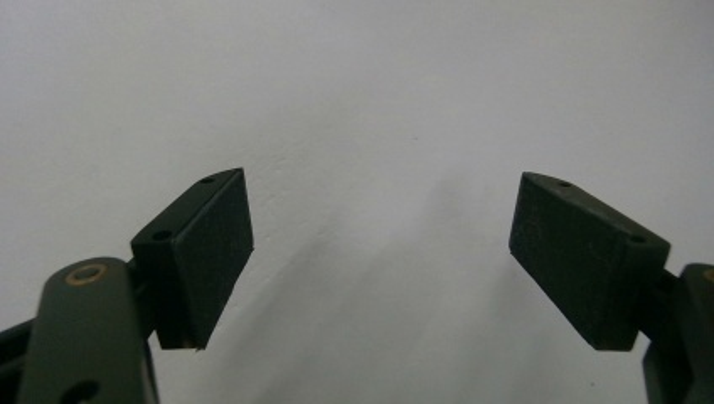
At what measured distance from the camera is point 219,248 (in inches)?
3.45

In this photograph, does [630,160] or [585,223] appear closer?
[585,223]

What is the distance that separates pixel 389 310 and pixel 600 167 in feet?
0.327

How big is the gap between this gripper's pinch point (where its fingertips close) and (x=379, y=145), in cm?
4.6

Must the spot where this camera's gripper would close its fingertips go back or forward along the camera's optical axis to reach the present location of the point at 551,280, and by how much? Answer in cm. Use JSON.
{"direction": "back", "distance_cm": 1.8}

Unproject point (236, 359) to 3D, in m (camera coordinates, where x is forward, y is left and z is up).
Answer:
(0.121, 0.040, -0.052)

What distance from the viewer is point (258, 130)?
0.156m

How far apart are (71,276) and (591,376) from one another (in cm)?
14.2

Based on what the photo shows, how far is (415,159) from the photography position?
0.146 metres

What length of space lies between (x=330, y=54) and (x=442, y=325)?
12.7cm

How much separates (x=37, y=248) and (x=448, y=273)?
155 mm

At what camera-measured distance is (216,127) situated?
157mm

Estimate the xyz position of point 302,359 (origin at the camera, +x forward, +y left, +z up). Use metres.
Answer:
(0.120, 0.018, -0.052)

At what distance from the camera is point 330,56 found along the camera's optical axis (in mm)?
170

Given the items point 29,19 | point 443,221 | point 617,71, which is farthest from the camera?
point 29,19

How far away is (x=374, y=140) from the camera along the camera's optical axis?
15.1 centimetres

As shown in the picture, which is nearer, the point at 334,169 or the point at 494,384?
the point at 494,384

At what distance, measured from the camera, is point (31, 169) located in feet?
0.502

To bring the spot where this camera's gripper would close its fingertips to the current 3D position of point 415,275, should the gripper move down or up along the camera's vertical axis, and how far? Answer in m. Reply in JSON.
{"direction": "down", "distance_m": 0.030}

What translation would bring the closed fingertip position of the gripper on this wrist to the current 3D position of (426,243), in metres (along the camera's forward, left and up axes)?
(0.025, -0.021, -0.020)

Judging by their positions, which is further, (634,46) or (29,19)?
(29,19)

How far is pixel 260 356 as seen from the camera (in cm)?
12.1

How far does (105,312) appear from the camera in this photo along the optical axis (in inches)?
2.36

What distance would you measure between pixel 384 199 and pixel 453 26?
0.097 m

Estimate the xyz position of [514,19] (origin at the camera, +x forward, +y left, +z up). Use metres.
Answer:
(0.175, -0.076, 0.088)

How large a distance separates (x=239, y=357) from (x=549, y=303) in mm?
105

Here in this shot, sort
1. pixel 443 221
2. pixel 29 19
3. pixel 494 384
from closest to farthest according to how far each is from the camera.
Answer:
pixel 494 384
pixel 443 221
pixel 29 19
